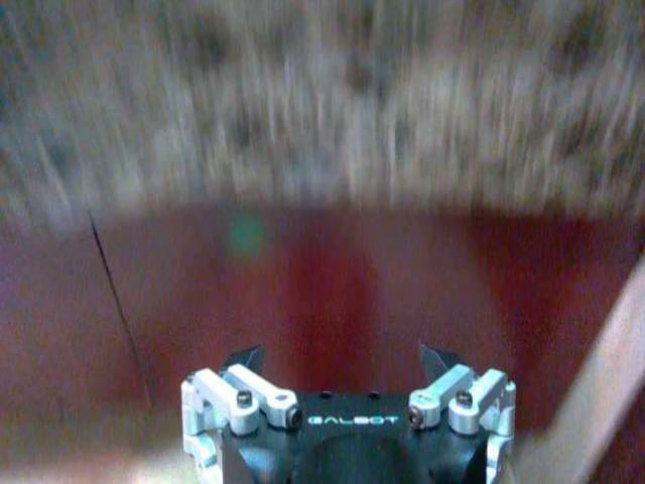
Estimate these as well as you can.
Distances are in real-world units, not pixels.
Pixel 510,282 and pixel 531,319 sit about 7.4 centimetres from each other.
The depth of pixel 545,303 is 49.3 centimetres.
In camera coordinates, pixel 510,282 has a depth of 48.1 centimetres.
